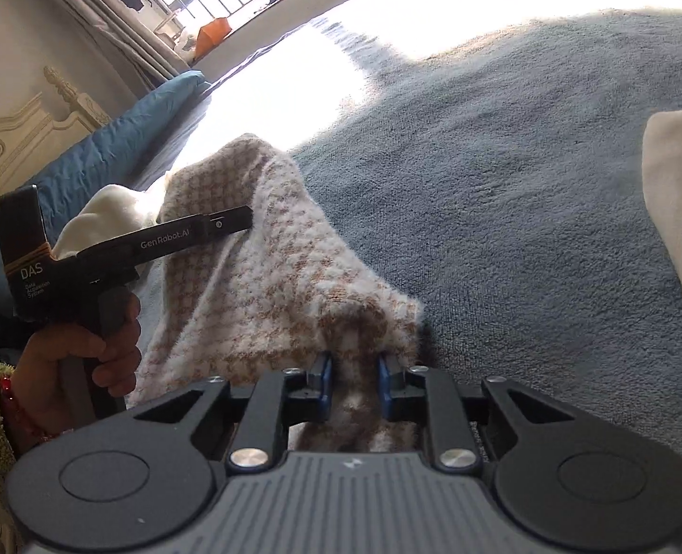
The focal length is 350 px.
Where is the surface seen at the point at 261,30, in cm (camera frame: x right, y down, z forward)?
(-46.4, -139.1, 162.8)

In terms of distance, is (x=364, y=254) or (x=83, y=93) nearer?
(x=364, y=254)

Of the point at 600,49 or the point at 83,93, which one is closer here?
the point at 600,49

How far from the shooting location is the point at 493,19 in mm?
350

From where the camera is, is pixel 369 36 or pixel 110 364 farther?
pixel 369 36

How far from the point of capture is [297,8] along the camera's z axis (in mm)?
1530

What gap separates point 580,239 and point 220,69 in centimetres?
220.7

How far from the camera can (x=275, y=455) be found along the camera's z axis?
60 millimetres

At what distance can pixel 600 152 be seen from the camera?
17.2 centimetres

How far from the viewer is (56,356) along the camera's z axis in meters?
0.179

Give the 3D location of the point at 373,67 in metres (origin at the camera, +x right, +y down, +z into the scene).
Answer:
(0.043, -0.289, 0.429)

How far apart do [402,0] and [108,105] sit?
5.528ft

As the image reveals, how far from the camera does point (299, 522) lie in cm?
4.4

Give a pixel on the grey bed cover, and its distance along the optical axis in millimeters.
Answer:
(512, 178), 202 millimeters

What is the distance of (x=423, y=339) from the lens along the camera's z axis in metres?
0.178

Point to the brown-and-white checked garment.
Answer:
[271,282]

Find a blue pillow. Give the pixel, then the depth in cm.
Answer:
(124,135), 97.2 cm

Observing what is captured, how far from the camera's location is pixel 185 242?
198 millimetres

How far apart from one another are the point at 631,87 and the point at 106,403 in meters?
0.459

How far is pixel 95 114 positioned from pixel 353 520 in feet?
6.644
